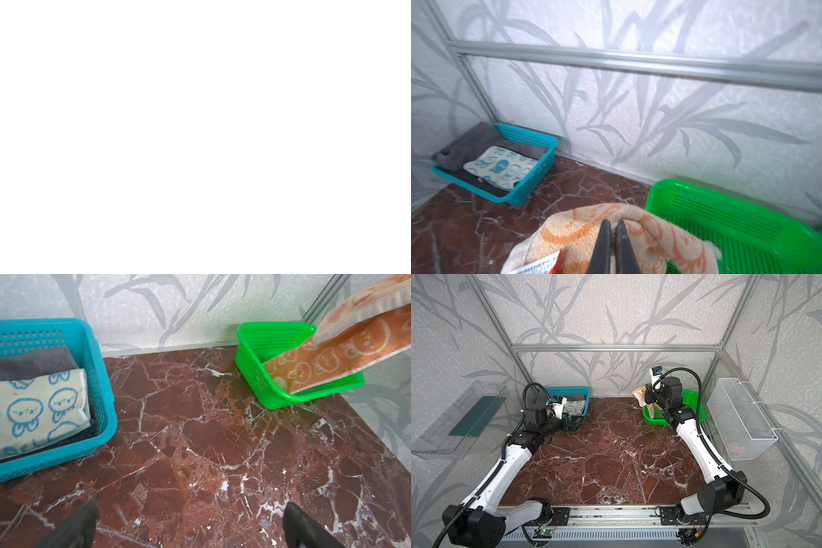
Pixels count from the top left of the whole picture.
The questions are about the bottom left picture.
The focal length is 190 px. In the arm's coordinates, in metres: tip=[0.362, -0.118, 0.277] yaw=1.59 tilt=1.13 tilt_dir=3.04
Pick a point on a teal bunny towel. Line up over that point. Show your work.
Teal bunny towel: at (4, 411)
Spot straight below the gripper: (144, 546)
Error right in the image ≈ -0.249 m
Error up in the image ≈ 0.164 m
Image right, in the arm's axes = (cos(yaw), sin(yaw)) = (cos(1.59), sin(1.59)) = (-0.019, 1.000)
Image up, in the arm's axes = (-sin(yaw), cos(yaw)) = (-1.000, -0.019)
Move = error right · image right + error up · image up = -0.249 · (-0.019, 1.000) + 0.164 · (-1.000, -0.019) = (-0.159, -0.252) m
New position = tip + move = (0.362, -0.118) + (-0.159, -0.252) = (0.203, -0.370) m
Length of the move = √((-0.159)² + (-0.252)²) = 0.298 m
Lined up to begin with (within 0.02 m)? 0.298 ≥ 0.02, so no
